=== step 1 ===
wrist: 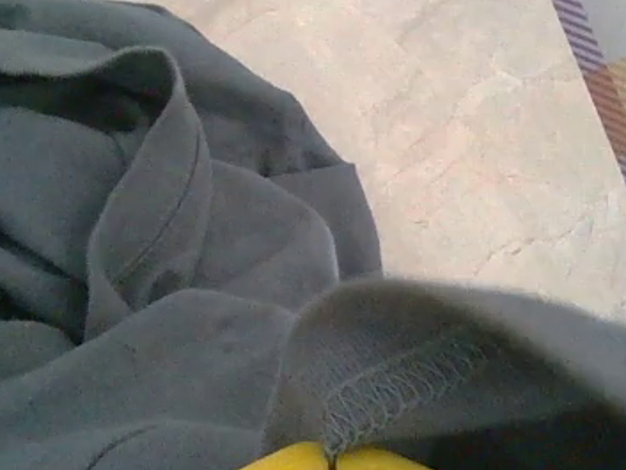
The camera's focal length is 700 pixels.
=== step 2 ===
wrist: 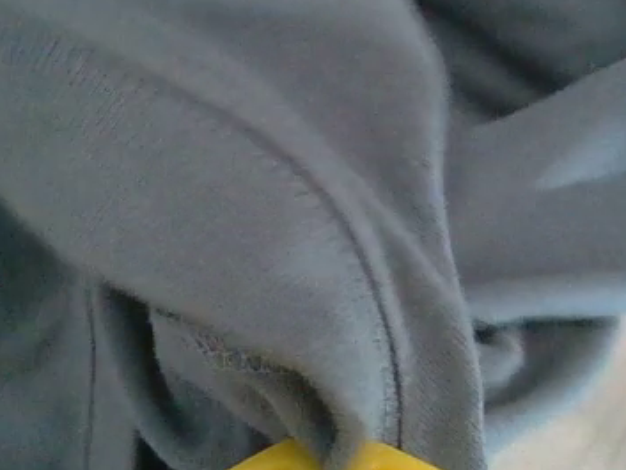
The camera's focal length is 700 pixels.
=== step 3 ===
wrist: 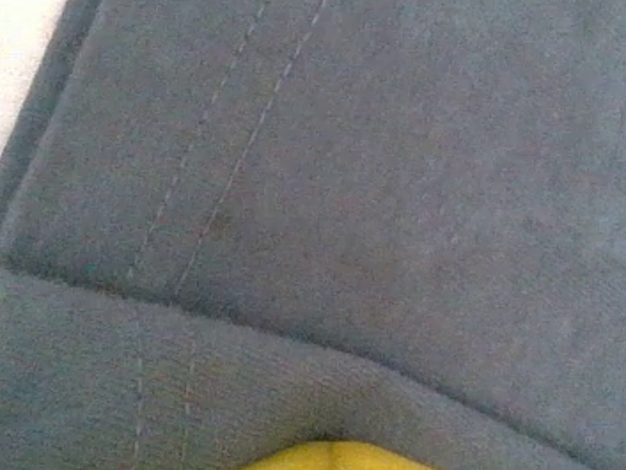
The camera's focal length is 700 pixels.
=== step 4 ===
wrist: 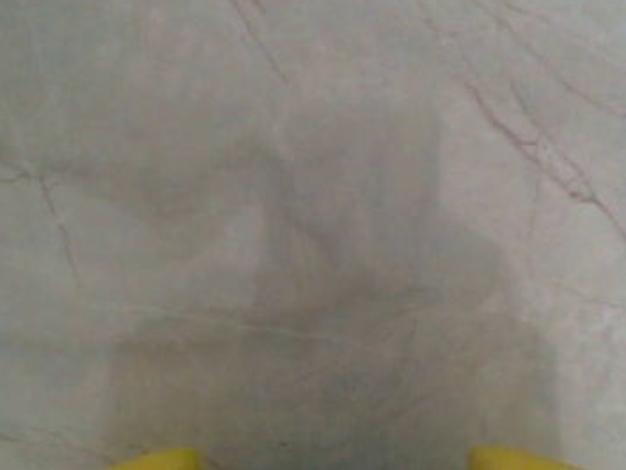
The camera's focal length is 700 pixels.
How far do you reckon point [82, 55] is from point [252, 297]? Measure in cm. 4.1 centimeters
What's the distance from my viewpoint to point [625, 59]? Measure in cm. 9.4 centimeters
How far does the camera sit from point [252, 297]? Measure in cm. 9.8 centimeters
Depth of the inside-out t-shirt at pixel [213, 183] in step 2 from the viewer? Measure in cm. 9.7 centimeters
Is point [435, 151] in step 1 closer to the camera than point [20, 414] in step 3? No
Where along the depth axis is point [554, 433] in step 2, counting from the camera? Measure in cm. 39.5 centimeters
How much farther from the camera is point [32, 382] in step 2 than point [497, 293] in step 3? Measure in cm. 18.5 centimeters
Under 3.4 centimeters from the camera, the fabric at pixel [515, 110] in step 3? No
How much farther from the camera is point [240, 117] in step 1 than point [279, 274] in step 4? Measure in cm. 21.5 centimeters
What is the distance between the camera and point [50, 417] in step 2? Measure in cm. 27.1 centimeters
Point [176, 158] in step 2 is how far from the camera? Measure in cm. 10.0 centimeters
